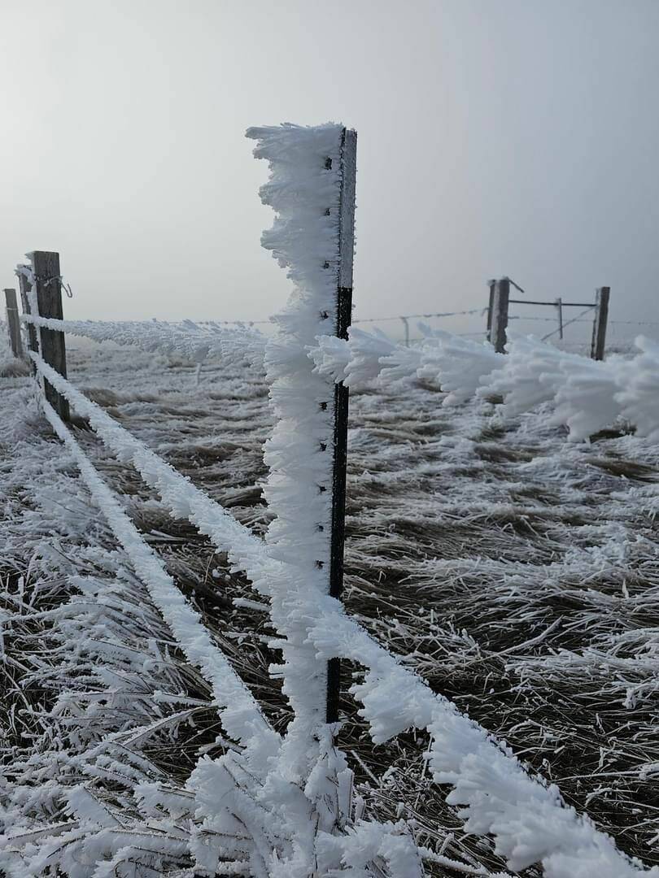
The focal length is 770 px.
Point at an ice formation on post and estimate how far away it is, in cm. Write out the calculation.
Position in the image: (300, 401)
Opposite edges: (300, 774), (305, 128)
Apparent span = √((305 − 300)² + (774 − 128)²) = 646 px
Actual span ≈ 131.0 cm
Depth = focal length × actual span / apparent span = 770 × 131.0 / 646 = 156.1 cm
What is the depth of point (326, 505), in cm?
158.2
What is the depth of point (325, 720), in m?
1.658
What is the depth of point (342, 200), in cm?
149.3
